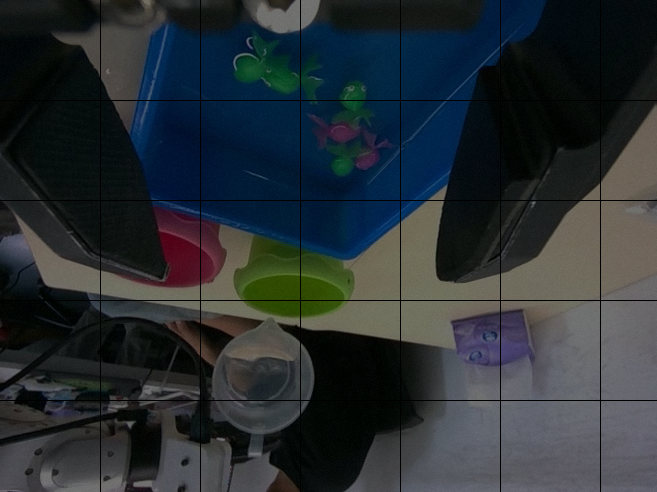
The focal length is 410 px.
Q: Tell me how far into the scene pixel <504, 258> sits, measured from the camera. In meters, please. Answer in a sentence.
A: Its depth is about 0.073 m.
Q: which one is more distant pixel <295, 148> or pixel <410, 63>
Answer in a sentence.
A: That's pixel <295, 148>.
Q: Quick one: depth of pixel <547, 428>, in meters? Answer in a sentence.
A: Its depth is about 0.693 m.
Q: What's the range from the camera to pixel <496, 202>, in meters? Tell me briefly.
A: Maybe 0.063 m.
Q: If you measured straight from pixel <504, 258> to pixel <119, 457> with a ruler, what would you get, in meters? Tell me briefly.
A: 0.350 m or so.
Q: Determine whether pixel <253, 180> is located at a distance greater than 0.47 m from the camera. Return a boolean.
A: false
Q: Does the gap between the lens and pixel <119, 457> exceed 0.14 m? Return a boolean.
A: true
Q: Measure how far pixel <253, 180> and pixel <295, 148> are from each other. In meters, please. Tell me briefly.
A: 0.044 m
